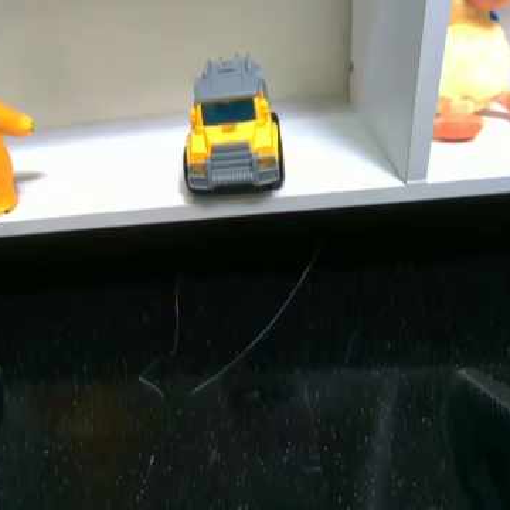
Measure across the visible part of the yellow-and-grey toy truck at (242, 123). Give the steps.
Real span: about 5.5 cm
Opposite edges: (191, 126), (278, 121)
Apparent span = sqrt((278 - 191)^2 + (126 - 121)^2) = 87 px
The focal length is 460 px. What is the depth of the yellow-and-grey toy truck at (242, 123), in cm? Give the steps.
Distance from the camera = focal length * real span / apparent span = 460 * 5.5 / 87 = 29.1 cm
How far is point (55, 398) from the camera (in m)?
0.303
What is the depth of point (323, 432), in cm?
25.5
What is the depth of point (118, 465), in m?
0.255
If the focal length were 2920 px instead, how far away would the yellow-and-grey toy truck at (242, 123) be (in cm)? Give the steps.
Distance from the camera = focal length * real span / apparent span = 2920 * 5.5 / 87 = 184.6 cm
